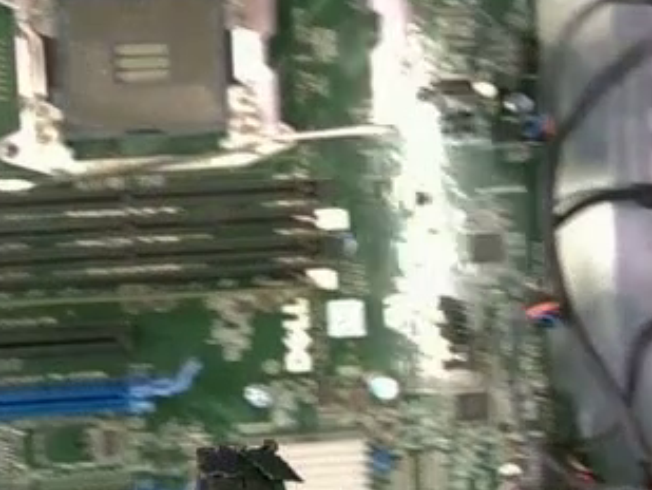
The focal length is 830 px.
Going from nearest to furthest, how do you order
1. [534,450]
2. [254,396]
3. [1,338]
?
[1,338], [254,396], [534,450]

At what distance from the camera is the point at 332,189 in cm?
29.7

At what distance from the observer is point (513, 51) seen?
1.014ft

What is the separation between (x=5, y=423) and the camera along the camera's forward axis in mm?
284

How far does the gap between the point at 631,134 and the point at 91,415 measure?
231mm

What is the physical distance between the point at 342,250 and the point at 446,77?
7.4 centimetres

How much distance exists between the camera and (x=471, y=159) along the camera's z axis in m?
0.310

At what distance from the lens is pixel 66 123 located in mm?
278

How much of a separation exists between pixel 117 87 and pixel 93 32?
0.021 meters

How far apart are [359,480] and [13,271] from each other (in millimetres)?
145

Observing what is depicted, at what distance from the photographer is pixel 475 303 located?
315mm

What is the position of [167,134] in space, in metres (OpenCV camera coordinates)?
(-0.055, -0.039, 0.285)

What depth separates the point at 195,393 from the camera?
297 millimetres

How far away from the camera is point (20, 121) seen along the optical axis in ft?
0.903

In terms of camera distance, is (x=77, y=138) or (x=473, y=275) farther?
(x=473, y=275)

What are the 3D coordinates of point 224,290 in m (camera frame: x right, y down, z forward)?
(-0.036, 0.016, 0.294)

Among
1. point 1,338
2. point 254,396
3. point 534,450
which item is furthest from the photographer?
point 534,450

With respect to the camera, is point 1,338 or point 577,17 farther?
point 577,17

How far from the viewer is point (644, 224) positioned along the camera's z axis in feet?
1.121

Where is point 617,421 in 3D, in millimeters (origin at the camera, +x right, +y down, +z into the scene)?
(107, 65, 330)

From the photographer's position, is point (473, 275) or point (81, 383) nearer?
point (81, 383)

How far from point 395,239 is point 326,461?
8.4cm
